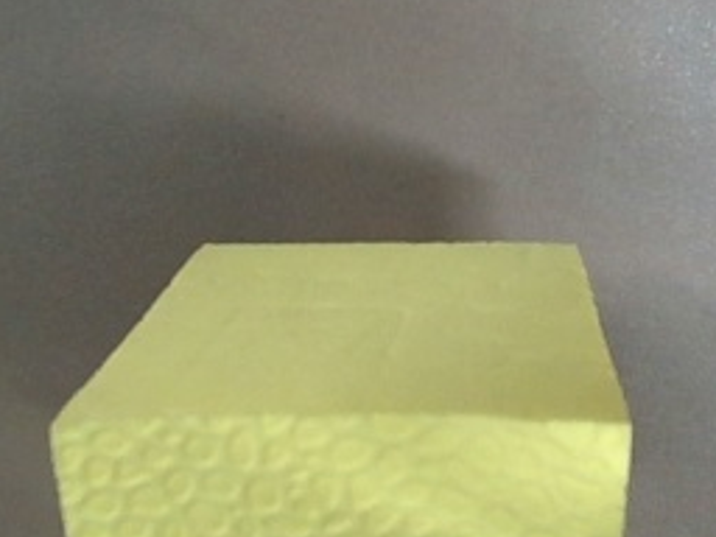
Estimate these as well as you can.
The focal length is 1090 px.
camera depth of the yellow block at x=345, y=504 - 11.3 cm
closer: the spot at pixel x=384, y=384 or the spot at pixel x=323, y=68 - the spot at pixel x=384, y=384
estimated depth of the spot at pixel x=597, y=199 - 20.6 cm
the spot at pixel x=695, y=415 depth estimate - 21.5 cm
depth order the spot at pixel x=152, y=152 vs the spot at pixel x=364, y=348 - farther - the spot at pixel x=152, y=152
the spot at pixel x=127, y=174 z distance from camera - 21.7 cm
